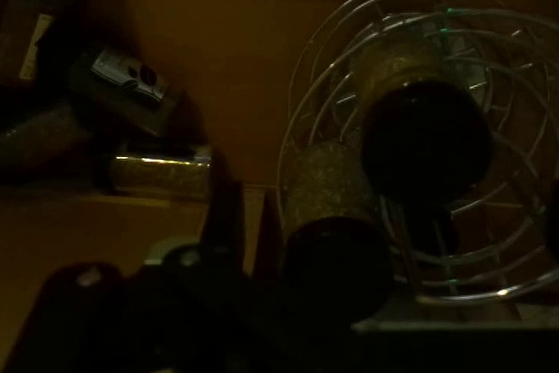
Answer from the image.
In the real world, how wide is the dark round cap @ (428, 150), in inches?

1.8 inches

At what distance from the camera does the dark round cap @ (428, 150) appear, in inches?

7.7 inches

